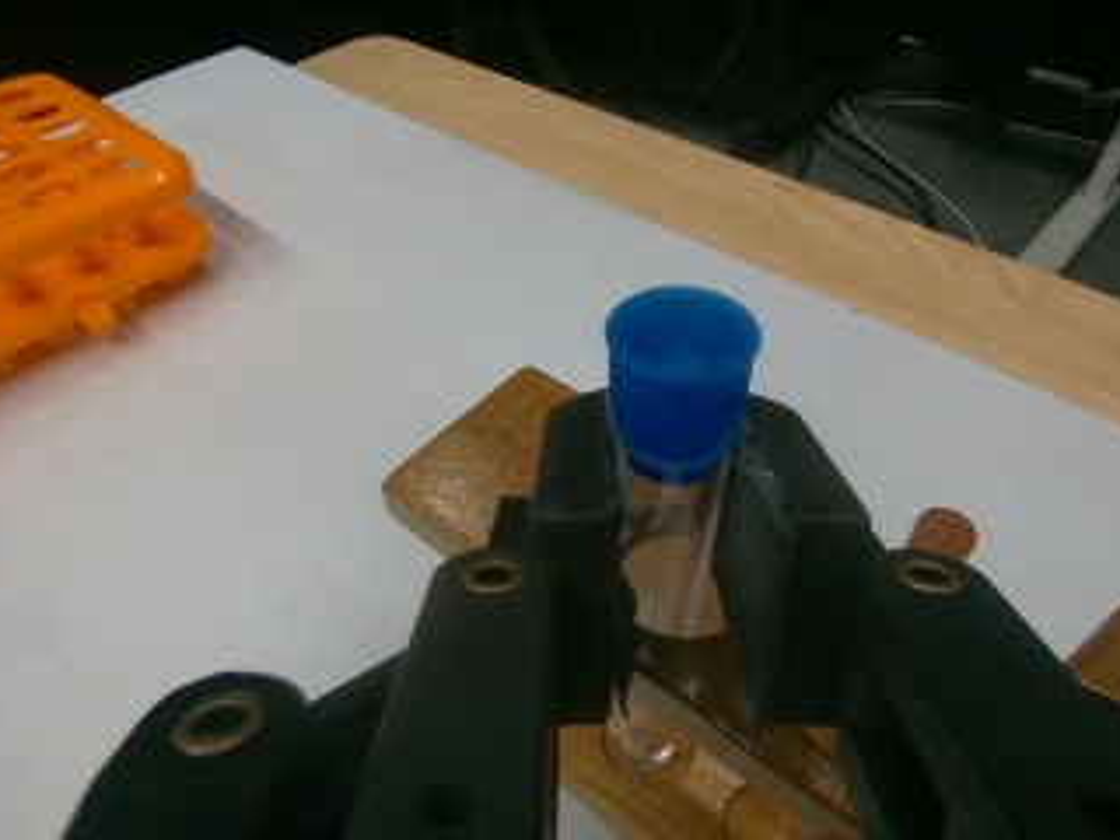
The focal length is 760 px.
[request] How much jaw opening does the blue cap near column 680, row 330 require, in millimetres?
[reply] 12 millimetres
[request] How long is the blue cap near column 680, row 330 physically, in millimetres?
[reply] 19 millimetres
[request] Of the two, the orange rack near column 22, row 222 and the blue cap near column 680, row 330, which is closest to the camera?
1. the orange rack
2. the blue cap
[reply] 2.
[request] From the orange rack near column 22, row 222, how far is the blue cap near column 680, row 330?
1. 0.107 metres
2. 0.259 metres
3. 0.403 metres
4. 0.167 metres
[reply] 2.
